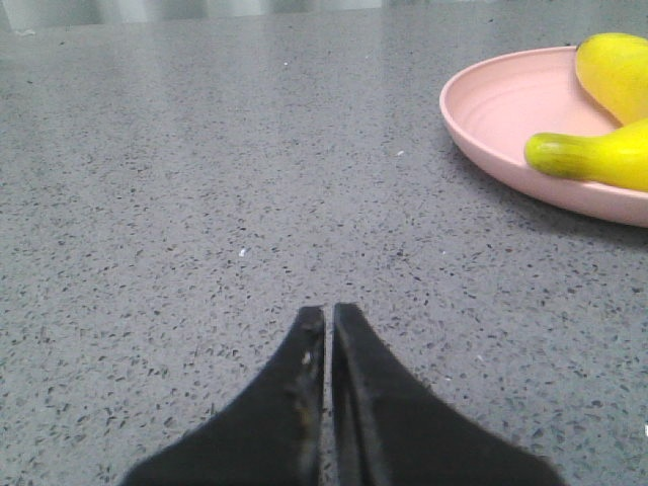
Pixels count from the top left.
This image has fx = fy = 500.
In the tool frame, what's the up-or-down component of the offset to the plate located at (507, 98) from the tool axis (cm)? Digits only. Count up as positive. Answer: 3.2
Which way in the onboard image, up or down, gets the tool pointing at the banana located at (611, 61)? Answer: up
Lateral shift needed to align the end effector with the banana located at (611, 61) (cm)? Digits only. Positive means left. Answer: -16.6
Along the approach direction, how far must the gripper still advance to reach the banana located at (611, 61) (cm)? Digits only. Answer: 20.1
In this picture, the plate located at (507, 98) is left of the gripper or right? Answer: right
